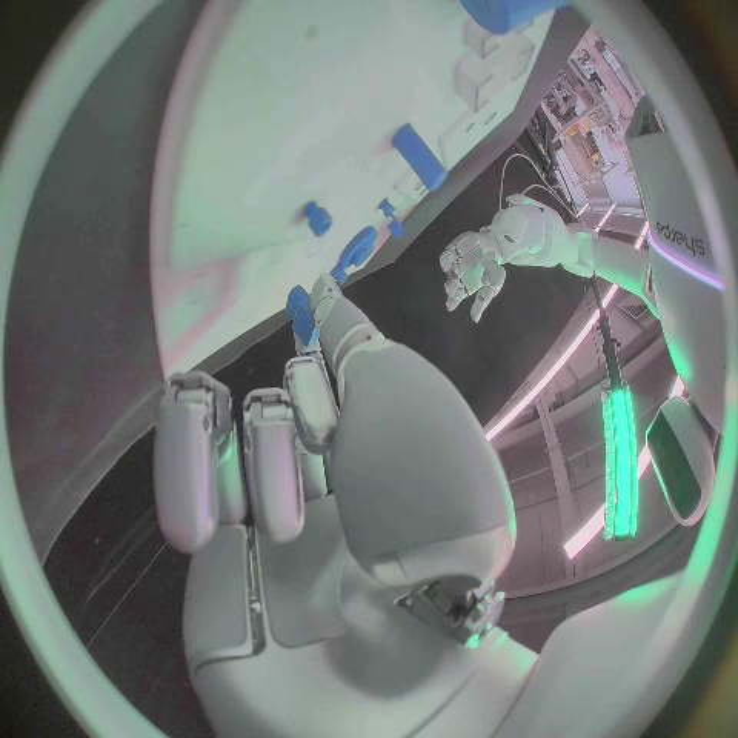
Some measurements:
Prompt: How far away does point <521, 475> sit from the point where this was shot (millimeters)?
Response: 2233

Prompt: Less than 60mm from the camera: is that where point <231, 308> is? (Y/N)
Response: N

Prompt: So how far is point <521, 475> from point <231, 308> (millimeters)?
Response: 3357

